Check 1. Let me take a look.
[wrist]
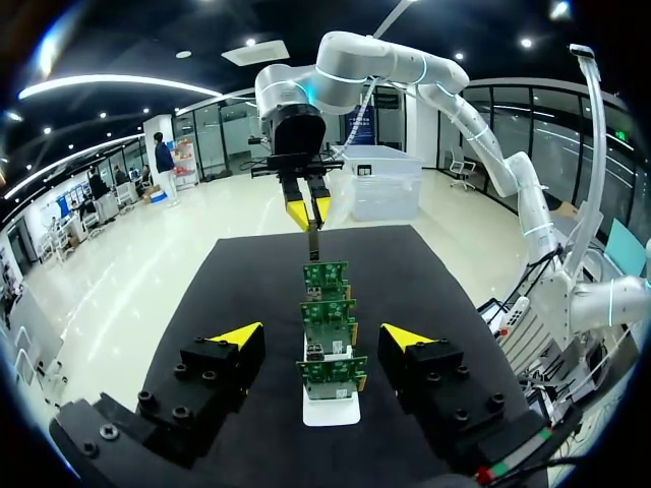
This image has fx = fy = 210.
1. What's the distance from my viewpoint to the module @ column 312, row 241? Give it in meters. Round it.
0.3
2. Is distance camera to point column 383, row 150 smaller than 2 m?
no
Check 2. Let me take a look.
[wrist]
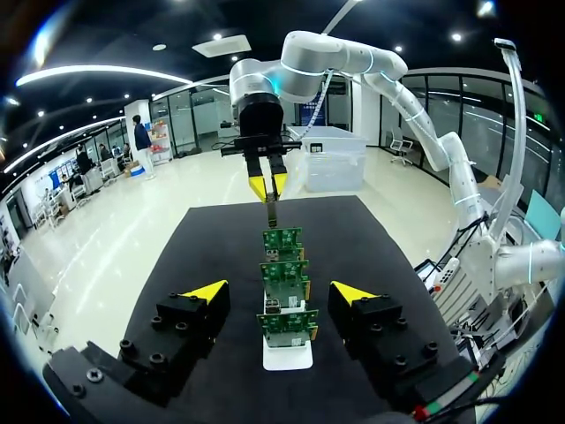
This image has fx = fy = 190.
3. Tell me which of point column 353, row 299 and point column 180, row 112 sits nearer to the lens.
point column 353, row 299
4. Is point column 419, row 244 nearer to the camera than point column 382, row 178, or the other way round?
point column 419, row 244
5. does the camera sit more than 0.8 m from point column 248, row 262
no
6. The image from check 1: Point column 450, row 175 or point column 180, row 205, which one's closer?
point column 180, row 205
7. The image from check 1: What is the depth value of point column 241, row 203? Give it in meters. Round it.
3.4
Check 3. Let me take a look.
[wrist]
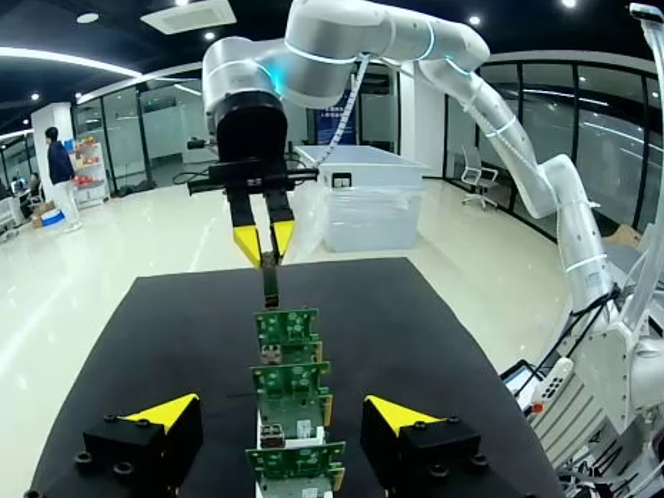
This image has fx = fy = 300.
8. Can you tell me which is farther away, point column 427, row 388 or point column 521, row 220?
point column 521, row 220
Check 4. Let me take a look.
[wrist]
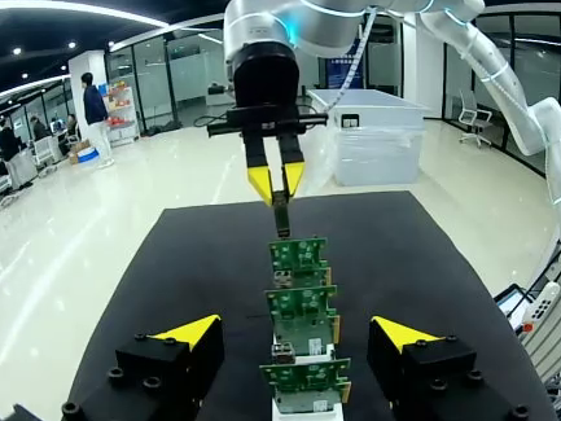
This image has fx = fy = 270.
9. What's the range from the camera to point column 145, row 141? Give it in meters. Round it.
5.3
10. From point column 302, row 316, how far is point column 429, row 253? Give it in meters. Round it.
0.4
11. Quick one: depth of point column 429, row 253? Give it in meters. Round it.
0.5
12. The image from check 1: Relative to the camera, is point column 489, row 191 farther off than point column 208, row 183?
no
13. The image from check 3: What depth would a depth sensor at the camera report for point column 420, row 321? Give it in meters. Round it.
0.5
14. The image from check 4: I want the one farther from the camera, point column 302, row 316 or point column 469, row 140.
point column 469, row 140
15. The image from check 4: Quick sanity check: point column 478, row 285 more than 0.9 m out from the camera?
no
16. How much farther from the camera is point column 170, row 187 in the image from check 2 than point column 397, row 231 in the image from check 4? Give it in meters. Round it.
2.6
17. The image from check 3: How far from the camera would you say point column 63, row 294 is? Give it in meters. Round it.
1.9
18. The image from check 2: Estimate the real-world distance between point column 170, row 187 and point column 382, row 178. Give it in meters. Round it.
4.1
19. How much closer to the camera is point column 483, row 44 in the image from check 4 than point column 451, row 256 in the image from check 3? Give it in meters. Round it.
2.3
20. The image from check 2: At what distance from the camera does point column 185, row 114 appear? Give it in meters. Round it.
4.7
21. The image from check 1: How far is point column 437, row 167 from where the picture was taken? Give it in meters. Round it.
5.0
